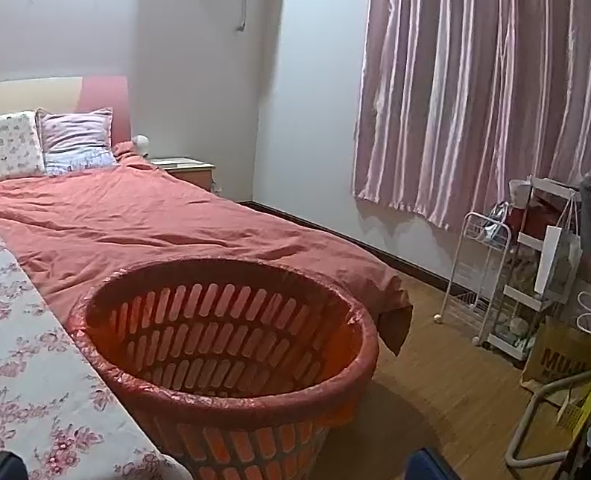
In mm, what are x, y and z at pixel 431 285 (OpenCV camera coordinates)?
(793, 236, 2586)

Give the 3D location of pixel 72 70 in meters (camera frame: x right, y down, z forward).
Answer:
(-1.247, -1.067, 2.361)

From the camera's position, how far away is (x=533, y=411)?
4.864 feet

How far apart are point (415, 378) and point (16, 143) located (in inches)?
85.79

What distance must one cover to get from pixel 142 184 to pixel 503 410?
70.83 inches

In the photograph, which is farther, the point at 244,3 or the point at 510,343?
the point at 244,3

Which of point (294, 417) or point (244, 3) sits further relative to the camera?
point (244, 3)

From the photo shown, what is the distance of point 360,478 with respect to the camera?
111.2cm

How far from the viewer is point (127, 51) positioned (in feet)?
8.452

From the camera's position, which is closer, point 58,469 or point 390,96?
point 58,469

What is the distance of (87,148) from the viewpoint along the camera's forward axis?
2.327 meters

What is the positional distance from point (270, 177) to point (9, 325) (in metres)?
3.195

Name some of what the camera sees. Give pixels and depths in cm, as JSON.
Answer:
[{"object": "cluttered shelves", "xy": [520, 263], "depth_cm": 194.0}, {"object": "orange basket", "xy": [229, 338], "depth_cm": 53.9}]

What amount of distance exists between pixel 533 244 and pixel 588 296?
319 millimetres

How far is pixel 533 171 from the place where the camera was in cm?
204.1

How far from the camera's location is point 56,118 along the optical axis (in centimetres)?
224.5

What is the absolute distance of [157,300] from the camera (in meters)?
0.491

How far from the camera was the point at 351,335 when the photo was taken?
424mm
